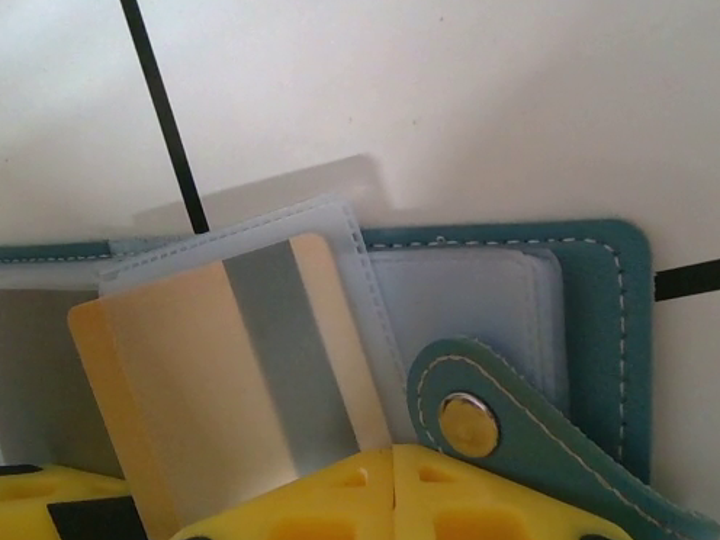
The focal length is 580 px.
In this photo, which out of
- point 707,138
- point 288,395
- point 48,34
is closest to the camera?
point 707,138

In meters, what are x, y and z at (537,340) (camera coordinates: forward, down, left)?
(0.078, 0.010, -0.025)

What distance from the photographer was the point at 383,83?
87 millimetres

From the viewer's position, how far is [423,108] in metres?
0.085

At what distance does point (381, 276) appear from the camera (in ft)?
0.291

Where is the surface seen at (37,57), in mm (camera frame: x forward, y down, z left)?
(121, -45, 68)

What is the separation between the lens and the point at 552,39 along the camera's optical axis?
7.5cm

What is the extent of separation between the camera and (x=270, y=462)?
3.95 inches

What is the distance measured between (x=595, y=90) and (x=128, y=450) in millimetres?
101

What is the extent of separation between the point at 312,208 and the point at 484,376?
4.0cm

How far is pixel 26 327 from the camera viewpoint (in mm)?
124

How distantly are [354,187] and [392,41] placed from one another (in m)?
0.023

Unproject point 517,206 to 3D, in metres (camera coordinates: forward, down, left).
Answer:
(0.082, -0.009, -0.023)

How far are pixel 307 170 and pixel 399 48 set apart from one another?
2.5 cm

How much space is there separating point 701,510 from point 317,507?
0.054 meters

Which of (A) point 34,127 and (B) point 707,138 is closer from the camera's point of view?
(B) point 707,138

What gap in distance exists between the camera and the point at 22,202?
0.436 feet

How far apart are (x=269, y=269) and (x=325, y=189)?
1.6cm

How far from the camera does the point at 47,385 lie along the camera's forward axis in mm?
125

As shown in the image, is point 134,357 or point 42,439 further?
point 42,439

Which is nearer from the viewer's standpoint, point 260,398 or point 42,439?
point 260,398

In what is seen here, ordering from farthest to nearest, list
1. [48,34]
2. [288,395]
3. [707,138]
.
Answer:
1. [48,34]
2. [288,395]
3. [707,138]

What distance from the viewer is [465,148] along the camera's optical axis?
0.084 meters
